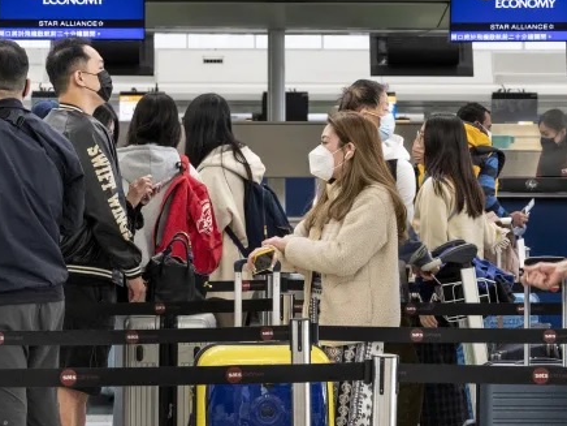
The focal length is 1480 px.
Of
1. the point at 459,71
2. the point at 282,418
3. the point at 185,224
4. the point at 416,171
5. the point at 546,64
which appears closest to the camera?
the point at 282,418

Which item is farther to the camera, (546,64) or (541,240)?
(546,64)

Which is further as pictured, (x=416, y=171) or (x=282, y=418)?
(x=416, y=171)

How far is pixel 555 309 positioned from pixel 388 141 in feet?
3.50

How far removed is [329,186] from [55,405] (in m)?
1.16

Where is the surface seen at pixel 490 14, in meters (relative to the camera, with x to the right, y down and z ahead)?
(1.59, -1.52, 11.36)

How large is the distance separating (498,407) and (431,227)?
1.53 m

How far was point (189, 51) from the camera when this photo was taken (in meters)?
21.1

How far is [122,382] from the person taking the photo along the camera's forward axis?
4.11 meters

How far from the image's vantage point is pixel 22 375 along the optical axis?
13.7 feet

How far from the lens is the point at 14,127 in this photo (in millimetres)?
4720

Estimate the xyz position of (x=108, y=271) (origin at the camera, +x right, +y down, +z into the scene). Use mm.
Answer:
(-652, 219, 5555)

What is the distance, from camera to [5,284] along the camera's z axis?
4.65m

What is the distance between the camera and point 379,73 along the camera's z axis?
16057 mm

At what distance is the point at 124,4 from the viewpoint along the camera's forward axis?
1125 centimetres

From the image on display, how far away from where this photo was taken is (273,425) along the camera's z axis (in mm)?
4666

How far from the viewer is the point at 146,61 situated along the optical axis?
15765mm

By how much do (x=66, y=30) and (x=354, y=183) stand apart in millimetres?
6775

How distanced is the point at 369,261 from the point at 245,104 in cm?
1678

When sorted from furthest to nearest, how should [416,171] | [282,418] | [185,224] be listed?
[416,171] > [185,224] > [282,418]

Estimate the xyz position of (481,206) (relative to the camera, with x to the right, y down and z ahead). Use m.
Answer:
(0.87, -0.03, 6.47)

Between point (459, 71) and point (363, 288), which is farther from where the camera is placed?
point (459, 71)

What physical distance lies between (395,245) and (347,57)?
16568 millimetres
